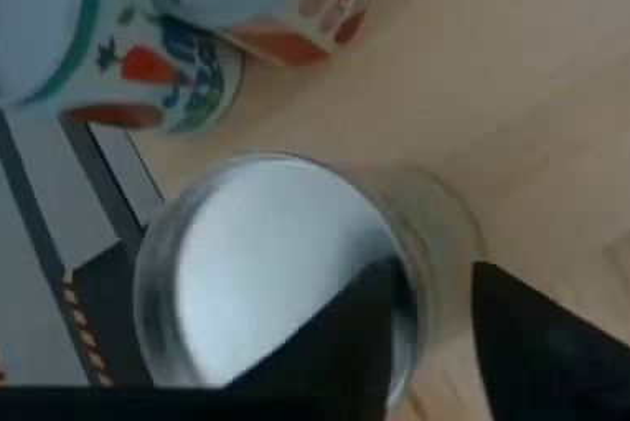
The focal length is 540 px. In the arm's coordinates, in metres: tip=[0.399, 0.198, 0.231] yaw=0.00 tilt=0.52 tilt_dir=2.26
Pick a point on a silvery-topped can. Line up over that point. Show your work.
Silvery-topped can: at (48, 42)
Where the gripper would land: (511, 259)
Offset right in the image ≈ -0.127 m
Offset up in the image ≈ 0.069 m
Image right, in the arm's axes = (cos(yaw), sin(yaw)) = (cos(0.00), sin(0.00)) = (1.000, 0.000)
Image up, in the arm's axes = (-sin(yaw), cos(yaw)) = (0.000, 1.000)
Move = offset right × image right + offset up × image up = -0.127 × (1.000, 0.000) + 0.069 × (0.000, 1.000) = (-0.127, 0.069) m
Goal = tip + move = (0.399, 0.198) + (-0.127, 0.069) = (0.272, 0.267) m
Distance to move = √((-0.127)² + 0.069²) = 0.145 m
Lined up to begin with (within 0.02 m)? 0.145 ≥ 0.02, so no
